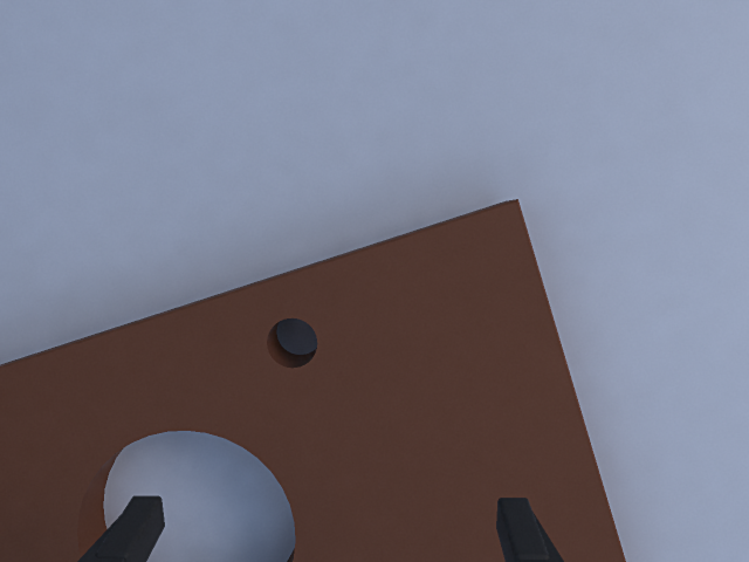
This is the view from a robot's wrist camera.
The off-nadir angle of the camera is 6 degrees.
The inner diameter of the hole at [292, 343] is 1.2 cm.
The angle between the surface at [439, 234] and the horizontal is 1 degree.
